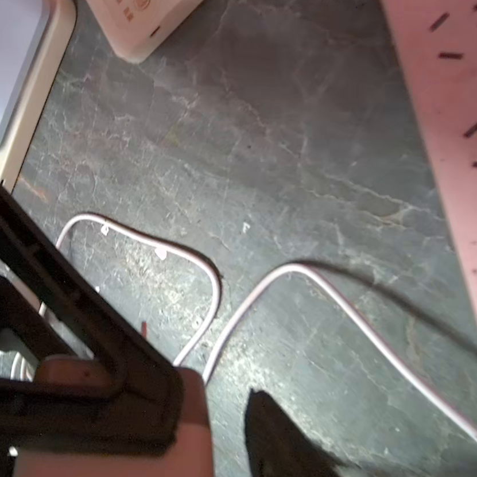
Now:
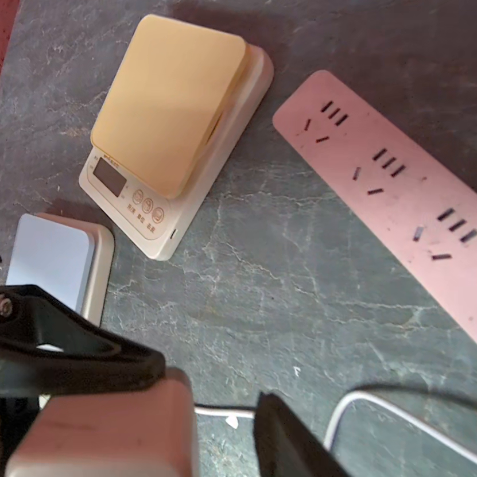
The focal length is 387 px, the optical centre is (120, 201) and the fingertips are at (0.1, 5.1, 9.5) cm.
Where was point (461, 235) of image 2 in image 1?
out of view
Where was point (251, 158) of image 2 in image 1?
out of view
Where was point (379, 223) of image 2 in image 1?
[430, 100]
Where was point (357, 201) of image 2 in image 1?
[418, 62]
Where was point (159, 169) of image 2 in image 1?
out of view
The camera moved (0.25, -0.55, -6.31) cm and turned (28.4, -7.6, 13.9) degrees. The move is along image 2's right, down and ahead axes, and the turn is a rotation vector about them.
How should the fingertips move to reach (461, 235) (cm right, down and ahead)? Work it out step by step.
In image 1: out of view, so can't triangulate
Depth by eye ≈ 18.5 cm
Right of the camera ≈ 16.4 cm
Down from the camera ≈ 1.5 cm
From the fingertips = (right, down, depth) − fingertips = (16.4, 1.5, 18.5) − (0.1, 5.1, 9.5) = (16.3, -3.6, 9.0) cm
Is that point where the fingertips would close? no
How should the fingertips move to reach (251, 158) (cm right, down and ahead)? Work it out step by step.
In image 1: out of view, so can't triangulate
Depth by eye ≈ 29.9 cm
Right of the camera ≈ 10.1 cm
Down from the camera ≈ -3.1 cm
From the fingertips = (right, down, depth) − fingertips = (10.1, -3.1, 29.9) − (0.1, 5.1, 9.5) = (10.0, -8.2, 20.4) cm
Is that point where the fingertips would close? no
